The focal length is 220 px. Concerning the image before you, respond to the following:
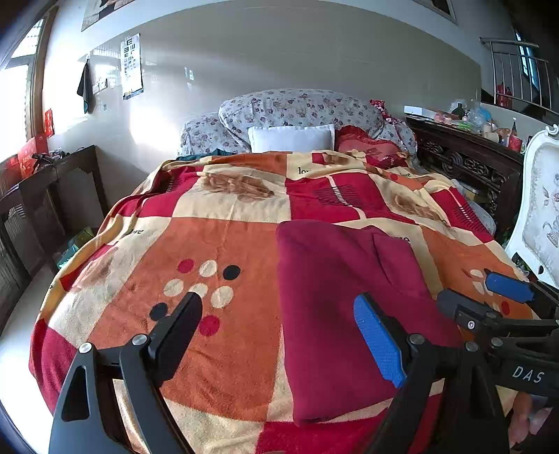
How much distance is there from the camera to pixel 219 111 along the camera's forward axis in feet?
3.187

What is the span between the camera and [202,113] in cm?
117.4

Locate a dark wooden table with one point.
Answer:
(52, 182)

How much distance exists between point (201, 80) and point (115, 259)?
129.3cm

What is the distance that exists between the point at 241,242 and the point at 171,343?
0.308 metres

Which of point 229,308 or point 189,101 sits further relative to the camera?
point 189,101

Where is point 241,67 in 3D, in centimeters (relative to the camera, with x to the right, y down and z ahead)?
(-23.0, -104.9, 103.5)

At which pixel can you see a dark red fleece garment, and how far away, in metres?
(334,297), 0.211 metres

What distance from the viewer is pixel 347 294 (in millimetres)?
213

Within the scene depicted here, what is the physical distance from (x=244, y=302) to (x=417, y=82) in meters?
1.851

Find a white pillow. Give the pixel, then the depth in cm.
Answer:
(292, 138), 88.9 cm

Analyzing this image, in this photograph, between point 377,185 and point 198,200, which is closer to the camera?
point 198,200

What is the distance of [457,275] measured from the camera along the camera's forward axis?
0.286m

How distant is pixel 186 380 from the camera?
0.181m

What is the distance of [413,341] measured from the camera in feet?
0.216

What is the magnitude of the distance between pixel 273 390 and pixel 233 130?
1.068m

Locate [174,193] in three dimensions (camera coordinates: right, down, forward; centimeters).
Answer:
(-24.9, -9.9, 46.9)

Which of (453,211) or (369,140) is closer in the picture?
(453,211)

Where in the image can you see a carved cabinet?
(465, 157)

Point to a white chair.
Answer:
(537, 209)

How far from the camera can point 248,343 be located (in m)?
0.227

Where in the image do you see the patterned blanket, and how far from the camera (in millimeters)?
(224,244), 374 millimeters

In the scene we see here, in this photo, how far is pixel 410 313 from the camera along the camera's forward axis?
0.167 meters
